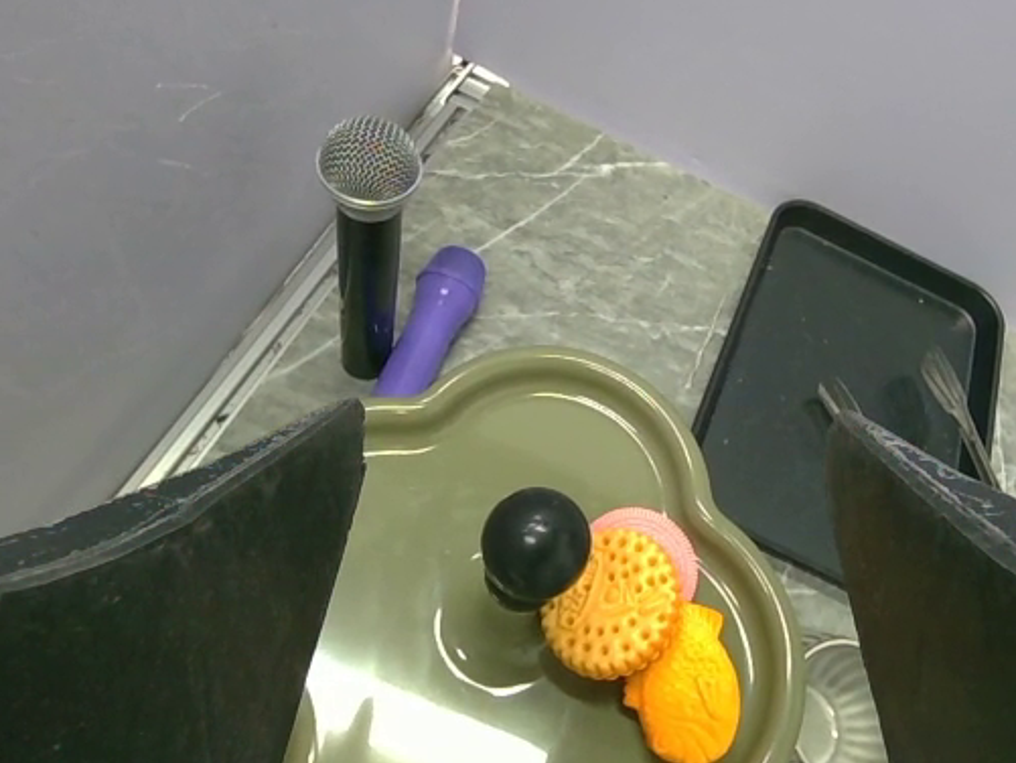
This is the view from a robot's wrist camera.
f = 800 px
the orange fish pastry at 682,699, width
Answer in a sentence. The span of the orange fish pastry at 682,699 from edge to edge is 3.1 centimetres.
the black knob, width
Answer in a sentence. The span of the black knob from edge to edge is 3.2 centimetres.
Could you work out the distance between the orange fish pastry at 682,699 and the pink biscuit at 656,526? Answer in a sentence. The orange fish pastry at 682,699 and the pink biscuit at 656,526 are 6.0 centimetres apart.
Need depth of the pink biscuit at 656,526 from the camera. Answer in a sentence. The camera is separated from the pink biscuit at 656,526 by 28.8 centimetres.
